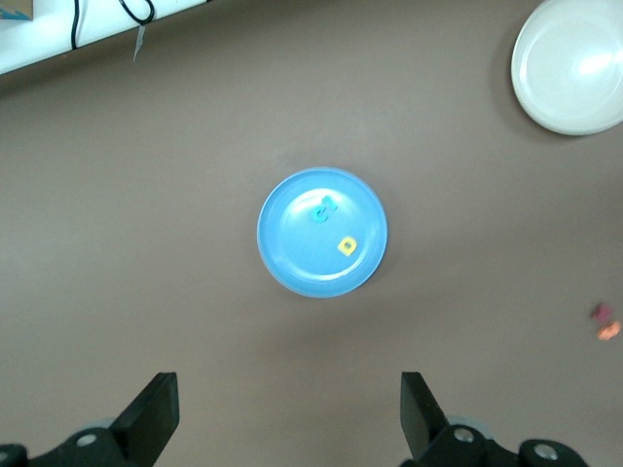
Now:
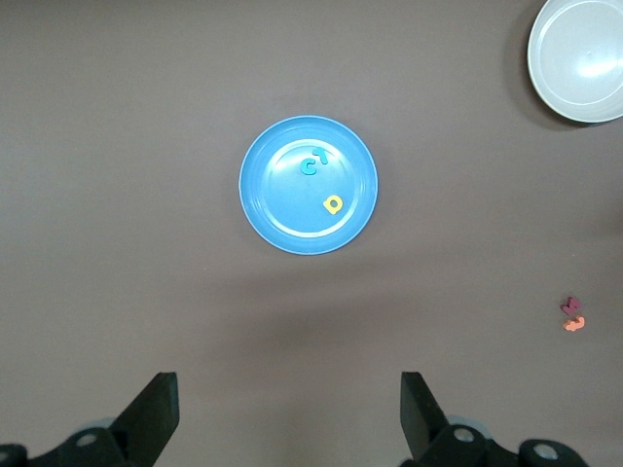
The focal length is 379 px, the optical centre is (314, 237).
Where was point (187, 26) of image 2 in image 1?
[194, 106]
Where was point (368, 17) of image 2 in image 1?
[354, 70]
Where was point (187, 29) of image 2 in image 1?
[194, 109]
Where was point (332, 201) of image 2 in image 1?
[346, 243]
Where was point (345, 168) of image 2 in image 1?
[353, 211]
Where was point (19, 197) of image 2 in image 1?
[69, 277]
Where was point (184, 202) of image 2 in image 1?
[211, 262]
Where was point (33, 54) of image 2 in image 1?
[69, 153]
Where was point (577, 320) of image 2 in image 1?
[611, 327]
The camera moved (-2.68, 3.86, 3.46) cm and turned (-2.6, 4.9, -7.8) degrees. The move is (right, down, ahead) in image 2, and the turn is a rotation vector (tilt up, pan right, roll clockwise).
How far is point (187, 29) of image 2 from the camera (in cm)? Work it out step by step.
Match in image 1: (194, 109)
Lens distortion: small
With the camera's turn undone = (194, 109) rotated by (2.6, -4.9, 7.8) degrees = (176, 67)
Parallax in y = 67 - 29 = 38 px
Pixels from centre = 67 - 237 = -170 px
Depth = (focal length * move down - pixels from centre * move ahead) / parallax = (379 * 3.86 - (-170) * 3.46) / 38 = (1462.94 - (-588.2)) / 38 = 2051.14 / 38 = 54.0 cm
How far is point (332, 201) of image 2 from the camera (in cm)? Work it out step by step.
Match in image 1: (346, 243)
Lens distortion: small
With the camera's turn undone = (346, 243) rotated by (2.6, -4.9, 7.8) degrees = (314, 228)
Parallax in y = 228 - 201 = 27 px
Pixels from centre = 228 - 237 = -9 px
Depth = (focal length * move down - pixels from centre * move ahead) / parallax = (379 * 3.86 - (-9) * 3.46) / 27 = (1462.94 - (-31.14)) / 27 = 1494.08 / 27 = 55.3 cm
